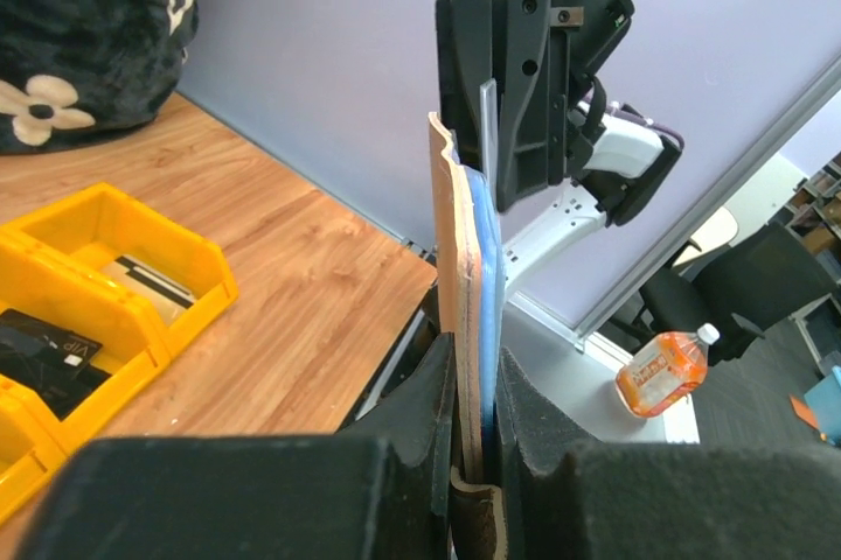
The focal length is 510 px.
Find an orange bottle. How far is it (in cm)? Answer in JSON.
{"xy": [662, 373], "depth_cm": 84.8}
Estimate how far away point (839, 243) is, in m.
5.037
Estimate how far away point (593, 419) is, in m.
0.844
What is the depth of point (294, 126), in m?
0.917
